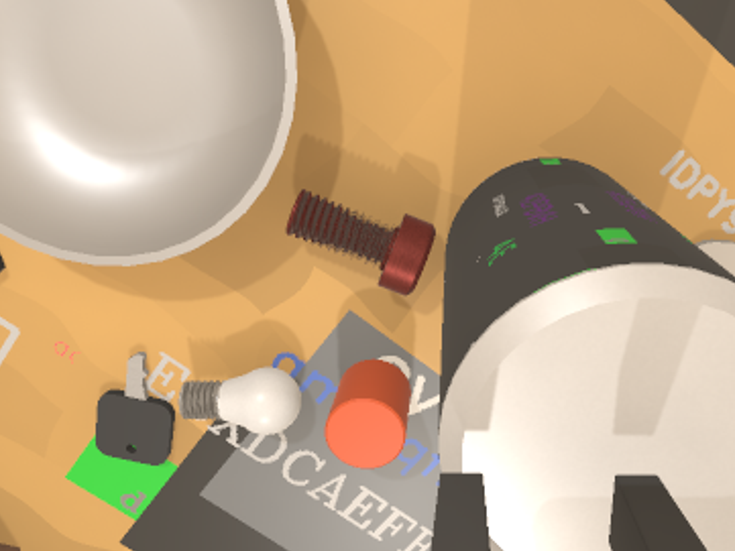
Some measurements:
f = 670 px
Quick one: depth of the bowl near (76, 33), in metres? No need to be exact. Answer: ~0.22 m
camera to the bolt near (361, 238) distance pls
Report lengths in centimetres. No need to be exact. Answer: ~21 cm
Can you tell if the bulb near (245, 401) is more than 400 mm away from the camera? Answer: no
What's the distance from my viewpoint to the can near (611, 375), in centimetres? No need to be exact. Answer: ~10 cm
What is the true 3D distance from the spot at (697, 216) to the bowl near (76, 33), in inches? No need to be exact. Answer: ~8 in
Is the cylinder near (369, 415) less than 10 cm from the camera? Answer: no
